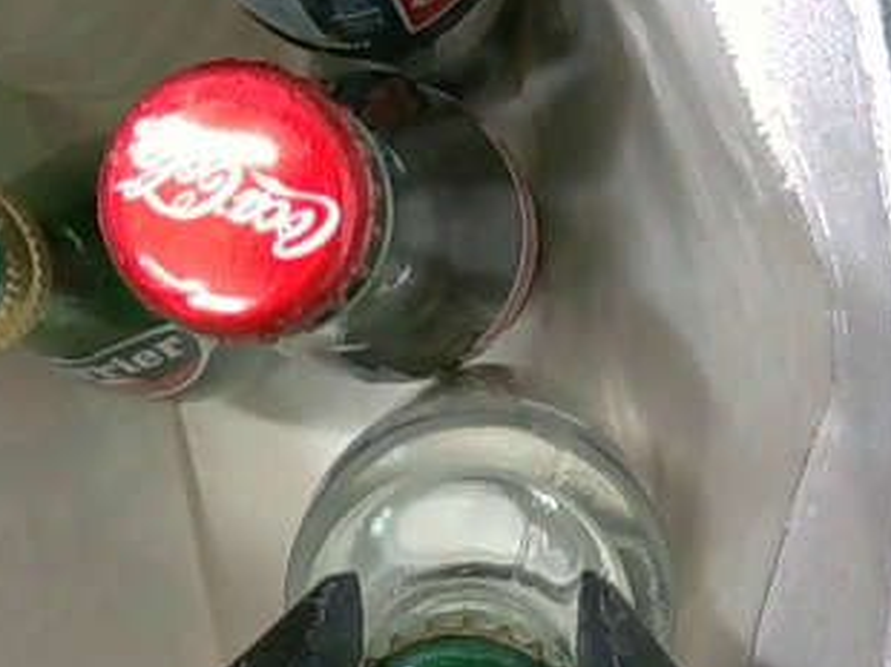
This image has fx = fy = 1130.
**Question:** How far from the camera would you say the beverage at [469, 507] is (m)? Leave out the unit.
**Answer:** 0.159

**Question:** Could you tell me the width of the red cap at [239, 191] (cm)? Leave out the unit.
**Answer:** 2.7

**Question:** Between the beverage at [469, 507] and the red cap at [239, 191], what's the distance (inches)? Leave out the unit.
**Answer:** 2.5

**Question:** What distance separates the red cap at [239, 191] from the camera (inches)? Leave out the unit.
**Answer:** 4.3

